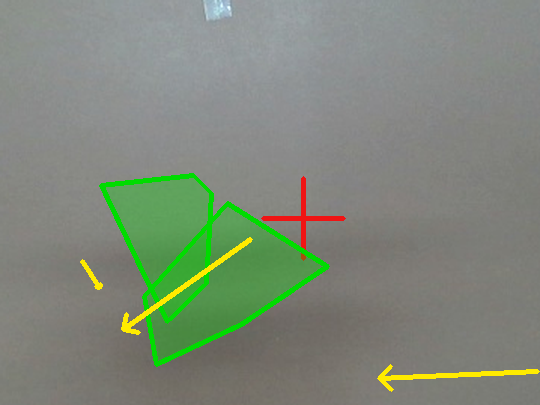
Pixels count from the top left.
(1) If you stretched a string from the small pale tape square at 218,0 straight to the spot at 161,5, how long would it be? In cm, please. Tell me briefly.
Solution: Just about 5.3 centimetres.
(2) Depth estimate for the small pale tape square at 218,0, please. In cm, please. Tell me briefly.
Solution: Roughly 53.3 centimetres from the viewpoint.
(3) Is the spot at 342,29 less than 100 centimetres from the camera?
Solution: Yes
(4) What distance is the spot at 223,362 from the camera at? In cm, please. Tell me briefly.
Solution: The spot at 223,362 sits about 59.1 centimetres away.
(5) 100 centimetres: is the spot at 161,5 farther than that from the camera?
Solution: No
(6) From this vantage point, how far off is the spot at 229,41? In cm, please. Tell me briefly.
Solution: 54.0 centimetres, roughly.
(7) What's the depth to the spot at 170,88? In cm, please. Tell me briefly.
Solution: 54.5 centimetres, roughly.
